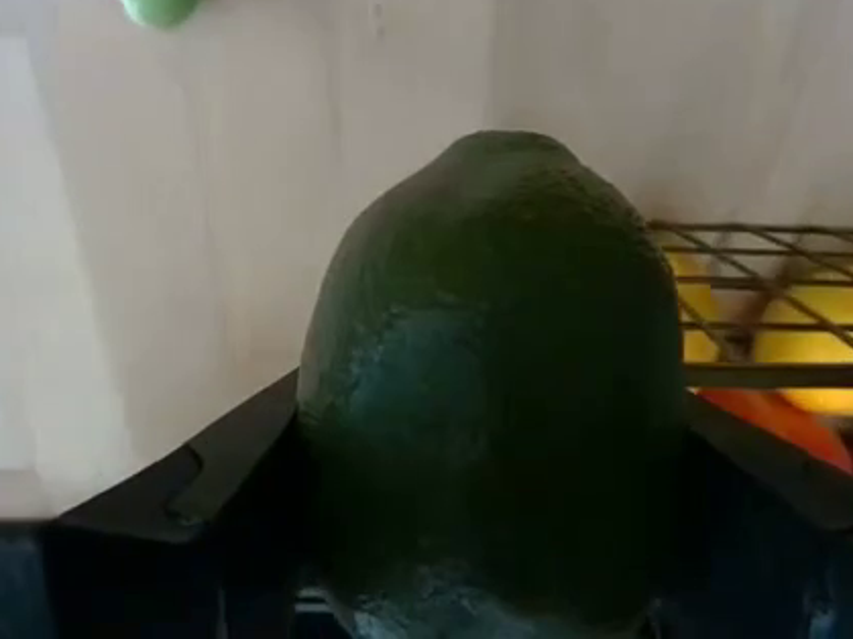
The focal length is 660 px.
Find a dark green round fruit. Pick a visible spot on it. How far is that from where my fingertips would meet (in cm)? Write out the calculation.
Where the fingertips would meet: at (452, 395), depth ~ 11.0 cm
Dark green round fruit: at (497, 375), depth ~ 7.2 cm
Ahead = object depth - fingertip depth = 7.2 - 11.0 = -3.8 cm
Right of the fingertips ~ 0.2 cm
Down from the fingertips ~ -0.9 cm
Total distance = sqrt(ahead**2 + right**2 + down**2) = sqrt((-3.8)**2 + 0.2**2 + (-0.9)**2) = 3.9 cm
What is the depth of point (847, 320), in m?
0.207
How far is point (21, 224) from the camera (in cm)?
22.2
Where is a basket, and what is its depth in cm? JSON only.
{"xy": [845, 304], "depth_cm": 21.1}
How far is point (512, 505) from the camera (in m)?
0.072
